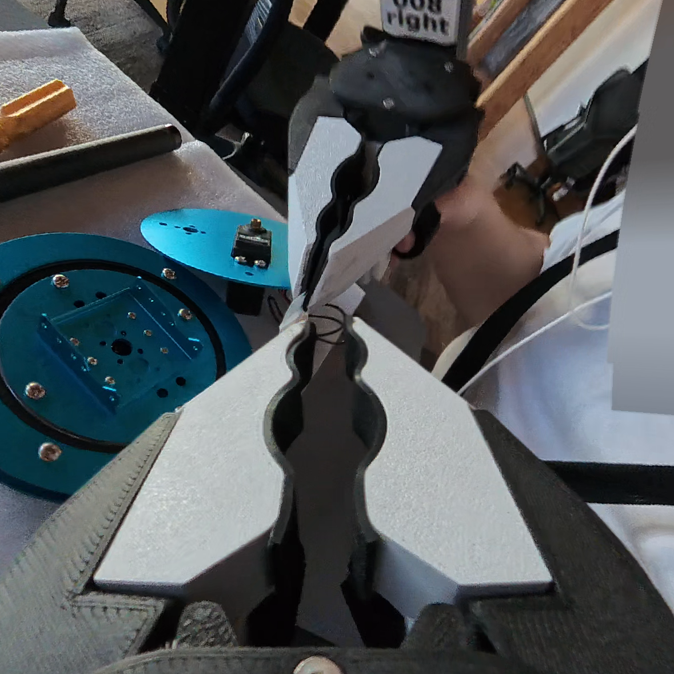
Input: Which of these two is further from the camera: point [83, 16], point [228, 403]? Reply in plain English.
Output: Point [83, 16], I'd say.
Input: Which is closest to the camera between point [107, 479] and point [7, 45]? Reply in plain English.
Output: Point [107, 479] is nearer.
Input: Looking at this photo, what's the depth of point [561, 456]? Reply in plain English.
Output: 25.5 cm, roughly.
